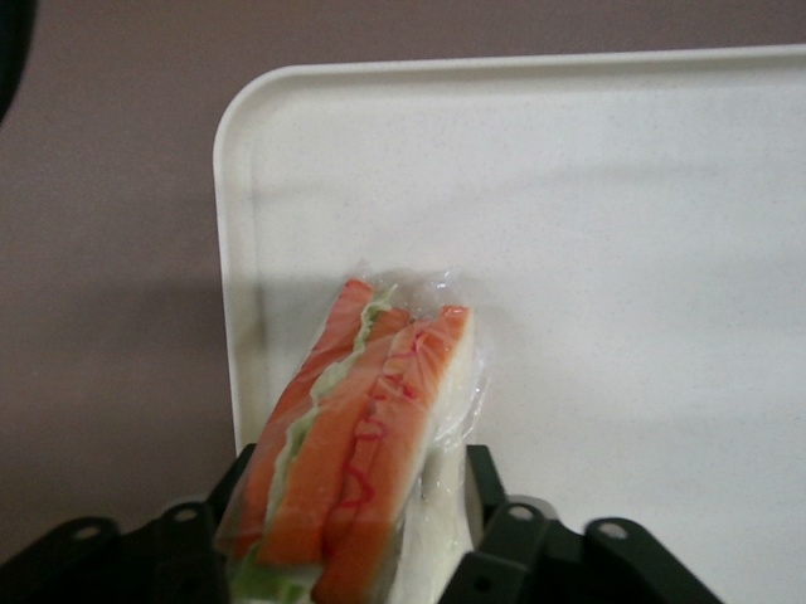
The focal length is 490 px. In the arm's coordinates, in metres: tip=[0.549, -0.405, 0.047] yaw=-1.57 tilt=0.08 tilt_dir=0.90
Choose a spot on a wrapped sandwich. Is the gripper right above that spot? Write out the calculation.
Wrapped sandwich: pixel (367, 442)
Spot straight below the gripper: (370, 464)
Offset right in the picture ≈ 0.005 m
Offset up in the picture ≈ 0.024 m
Picture right, in the arm's axes = (cos(yaw), sin(yaw)) = (cos(-1.57), sin(-1.57)) = (0.001, -1.000)
Picture up, in the arm's axes = (-sin(yaw), cos(yaw)) = (1.000, 0.001)
Move = offset right * picture right + offset up * picture up = 0.005 * (0.001, -1.000) + 0.024 * (1.000, 0.001) = (0.024, -0.005) m
New position = tip + move = (0.549, -0.405) + (0.024, -0.005) = (0.573, -0.410) m
Distance to move = sqrt(0.024^2 + (-0.005)^2) = 0.025 m
Lined up (within 0.02 m)? 0.025 >= 0.02, so no
